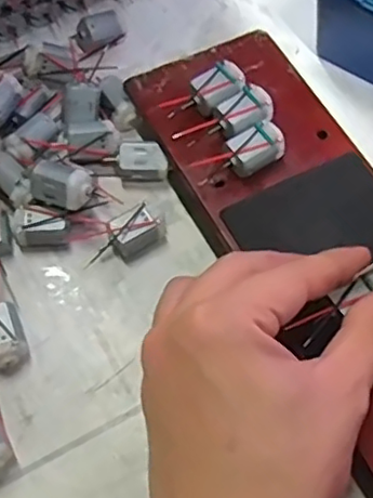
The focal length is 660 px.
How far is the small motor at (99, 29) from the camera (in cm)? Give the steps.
Endpoints: (75, 39), (119, 20)
Actual size ≈ 2.7 cm
Size in the image = √((119 - 75)² + (39 - 20)²) = 48 px
Distance from the camera = focal length · actual size / size in the image = 660 · 2.7 / 48 = 37.1 cm
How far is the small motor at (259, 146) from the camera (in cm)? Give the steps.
Endpoints: (230, 163), (282, 133)
Actual size ≈ 2.9 cm
Size in the image = √((282 - 230)² + (163 - 133)²) = 60 px
Distance from the camera = focal length · actual size / size in the image = 660 · 2.9 / 60 = 31.9 cm
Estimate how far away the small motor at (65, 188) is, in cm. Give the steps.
Endpoints: (30, 185), (94, 185)
Actual size ≈ 3.1 cm
Size in the image = 94 - 30 = 64 px
Distance from the camera = focal length · actual size / size in the image = 660 · 3.1 / 64 = 32.0 cm
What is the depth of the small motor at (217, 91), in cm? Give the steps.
Endpoints: (195, 102), (238, 67)
Actual size ≈ 2.8 cm
Size in the image = √((238 - 195)² + (102 - 67)²) = 55 px
Distance from the camera = focal length · actual size / size in the image = 660 · 2.8 / 55 = 33.6 cm
